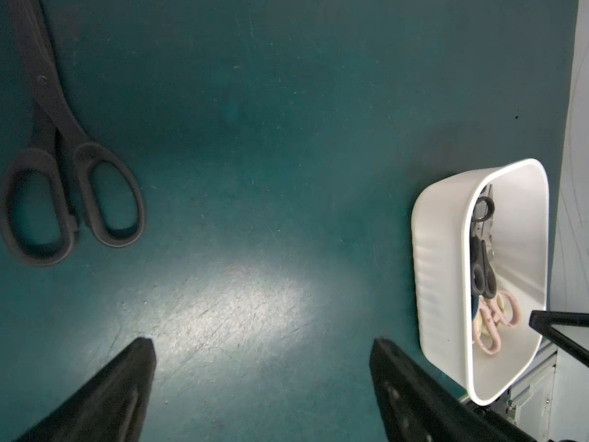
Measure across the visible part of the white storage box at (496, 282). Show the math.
Actual size: about 16.4 cm
Endpoints: (415, 282), (546, 282)
Apparent size = 546 - 415 = 131 px
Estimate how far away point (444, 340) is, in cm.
27.6
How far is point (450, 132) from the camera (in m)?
0.304
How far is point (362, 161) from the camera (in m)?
0.251
